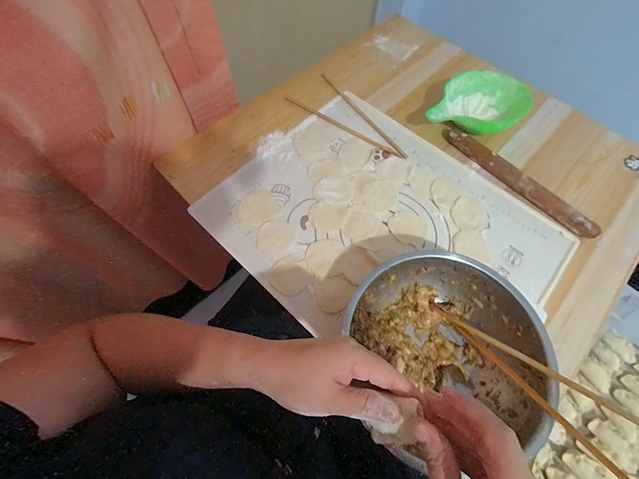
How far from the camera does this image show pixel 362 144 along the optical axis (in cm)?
54.4

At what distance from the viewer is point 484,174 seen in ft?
1.712

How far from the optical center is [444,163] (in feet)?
1.738

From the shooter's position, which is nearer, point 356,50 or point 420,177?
point 420,177

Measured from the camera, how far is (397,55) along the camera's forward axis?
0.669 m

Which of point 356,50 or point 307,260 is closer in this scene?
point 307,260

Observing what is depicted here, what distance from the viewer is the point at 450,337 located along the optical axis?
1.350 feet

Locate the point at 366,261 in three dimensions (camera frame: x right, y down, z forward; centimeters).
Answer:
(7.2, 3.3, 44.4)

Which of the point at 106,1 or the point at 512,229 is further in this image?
the point at 512,229

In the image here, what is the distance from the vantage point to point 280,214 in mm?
477

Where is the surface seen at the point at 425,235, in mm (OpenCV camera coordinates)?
(169, -6, 466)

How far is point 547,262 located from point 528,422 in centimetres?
25.2

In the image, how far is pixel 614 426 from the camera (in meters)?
0.428

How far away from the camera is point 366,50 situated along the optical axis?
0.668 metres

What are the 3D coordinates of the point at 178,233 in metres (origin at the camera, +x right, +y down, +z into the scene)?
(-0.235, -0.010, 0.487)

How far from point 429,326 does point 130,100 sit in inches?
20.64

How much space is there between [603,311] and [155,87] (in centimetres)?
73.8

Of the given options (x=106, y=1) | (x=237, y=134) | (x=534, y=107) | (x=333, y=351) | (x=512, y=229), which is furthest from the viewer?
(x=534, y=107)

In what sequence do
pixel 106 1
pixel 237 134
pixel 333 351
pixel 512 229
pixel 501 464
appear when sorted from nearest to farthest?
1. pixel 501 464
2. pixel 333 351
3. pixel 106 1
4. pixel 512 229
5. pixel 237 134

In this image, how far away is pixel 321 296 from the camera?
0.424 metres

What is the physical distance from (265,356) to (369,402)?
88mm

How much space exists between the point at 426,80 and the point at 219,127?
1.471ft

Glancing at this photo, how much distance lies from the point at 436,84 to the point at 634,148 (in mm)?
394
